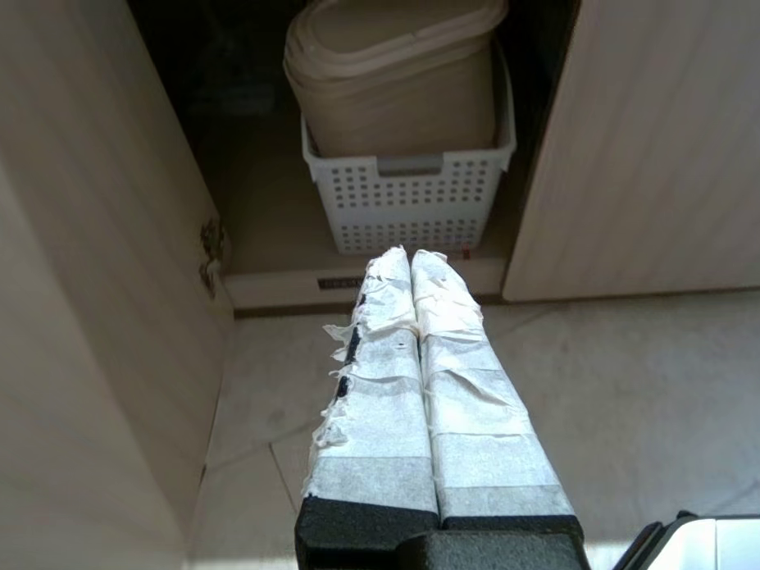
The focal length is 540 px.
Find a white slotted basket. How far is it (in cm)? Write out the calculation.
Pixel: (413, 201)
Edges: (322, 205), (516, 136)
Apparent span = √((516 − 322)² + (205 − 136)²) = 206 px
Physical span ≈ 25.5 cm
Distance = focal length × physical span / apparent span = 540 × 25.5 / 206 = 66.8 cm
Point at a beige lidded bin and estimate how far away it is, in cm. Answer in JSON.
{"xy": [393, 75], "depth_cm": 56.9}
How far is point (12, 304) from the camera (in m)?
0.356
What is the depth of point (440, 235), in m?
0.765
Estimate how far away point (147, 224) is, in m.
0.530
